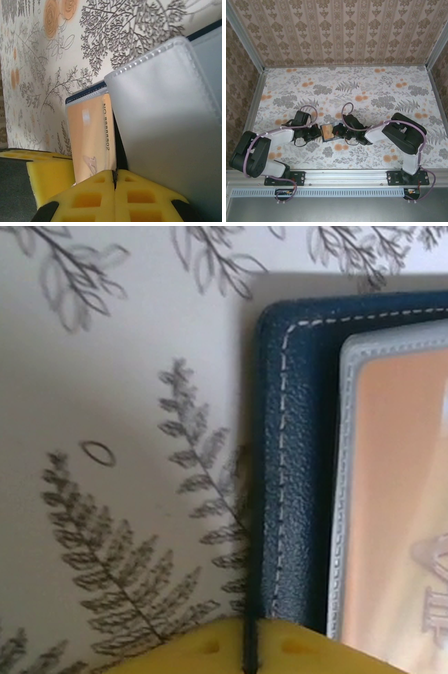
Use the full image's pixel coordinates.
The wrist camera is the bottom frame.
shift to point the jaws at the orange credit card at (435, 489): right 1.3 inches, up 0.9 inches
